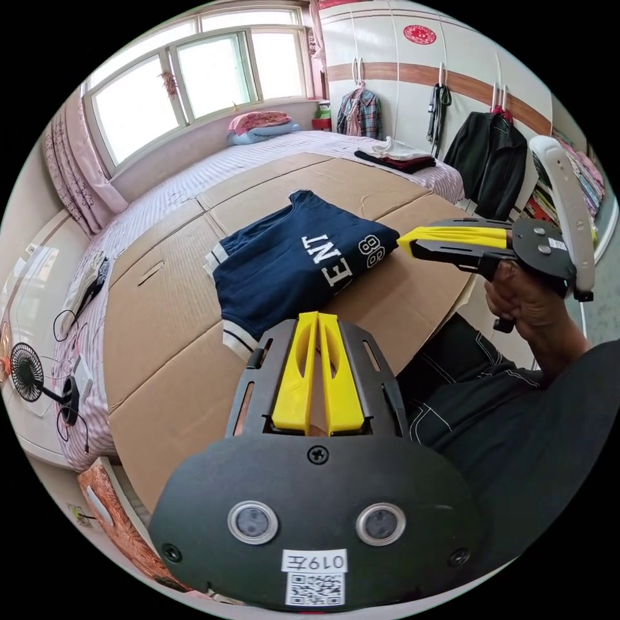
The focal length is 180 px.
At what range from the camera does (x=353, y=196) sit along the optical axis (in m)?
0.484

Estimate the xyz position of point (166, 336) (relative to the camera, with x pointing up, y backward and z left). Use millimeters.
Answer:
(-43, -309, 312)

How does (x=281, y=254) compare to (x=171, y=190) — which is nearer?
(x=281, y=254)

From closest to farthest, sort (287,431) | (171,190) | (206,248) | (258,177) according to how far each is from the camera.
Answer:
1. (287,431)
2. (206,248)
3. (258,177)
4. (171,190)

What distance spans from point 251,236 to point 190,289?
0.187 m

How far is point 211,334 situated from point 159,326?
163 millimetres

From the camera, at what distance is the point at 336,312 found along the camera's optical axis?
0.988 feet

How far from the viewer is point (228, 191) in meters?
0.610

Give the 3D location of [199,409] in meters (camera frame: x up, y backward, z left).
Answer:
(-0.152, -0.239, 0.187)

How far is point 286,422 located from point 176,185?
6.088ft

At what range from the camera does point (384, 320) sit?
0.289m

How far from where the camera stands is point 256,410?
0.066 metres

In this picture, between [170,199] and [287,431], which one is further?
[170,199]

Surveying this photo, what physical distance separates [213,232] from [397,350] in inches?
22.05

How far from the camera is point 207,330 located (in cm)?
30.9

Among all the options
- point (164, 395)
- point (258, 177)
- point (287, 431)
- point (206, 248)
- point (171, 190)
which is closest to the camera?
point (287, 431)

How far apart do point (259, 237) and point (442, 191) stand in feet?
3.219

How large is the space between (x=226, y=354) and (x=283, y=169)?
825 millimetres

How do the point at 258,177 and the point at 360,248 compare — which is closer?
the point at 360,248

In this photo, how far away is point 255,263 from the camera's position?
308mm

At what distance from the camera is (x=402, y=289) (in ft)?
1.031

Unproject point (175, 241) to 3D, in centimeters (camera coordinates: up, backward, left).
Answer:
(25.2, -47.9, 46.9)

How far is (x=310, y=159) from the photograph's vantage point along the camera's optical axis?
2.351 ft
